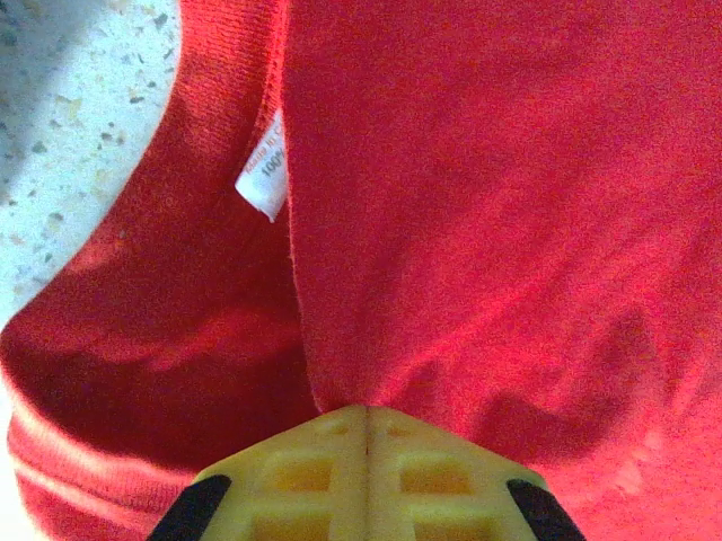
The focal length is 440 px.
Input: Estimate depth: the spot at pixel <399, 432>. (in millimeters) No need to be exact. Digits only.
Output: 78
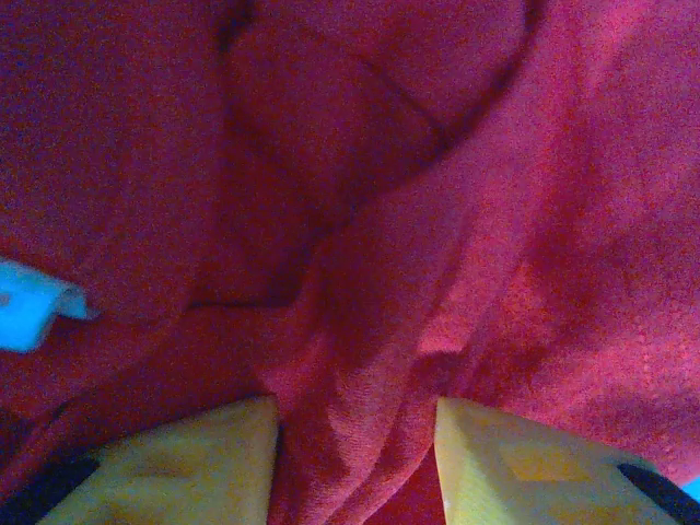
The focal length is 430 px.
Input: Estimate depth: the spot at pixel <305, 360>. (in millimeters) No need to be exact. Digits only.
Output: 88
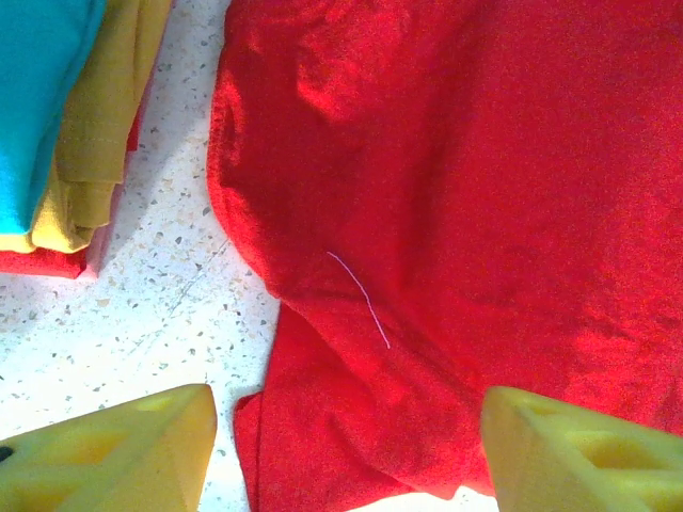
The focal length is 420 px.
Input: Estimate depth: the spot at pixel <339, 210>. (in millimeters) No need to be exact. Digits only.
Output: 215
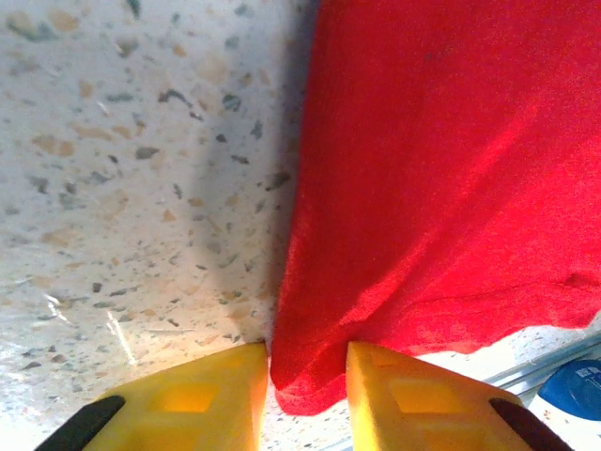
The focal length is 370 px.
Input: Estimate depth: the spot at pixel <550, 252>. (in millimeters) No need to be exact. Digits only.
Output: 106
